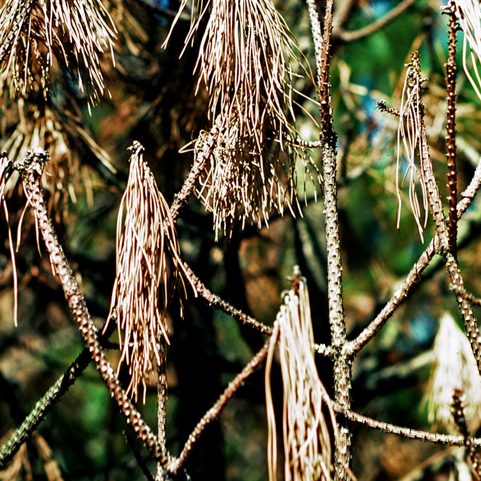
How far off is the thin branch at (80, 306) from pixel (232, 134) in cm?

16.2 centimeters.

what is distance of pixel (273, 124) to the camera
Report lengths in cm.

62.1 centimeters.

camera to the thin branch at (80, 306) distance pls
Report lengths in cm.

55.3 centimeters.

Q: distance between pixel (250, 176) and pixel (273, 124) in cm?

4.2 centimeters.

Check whether the distance from the camera to pixel (232, 134) is below 90 centimeters.

Yes.

What depth would a depth sensor at the camera report for pixel (289, 314) in cm?

54.5 centimeters.

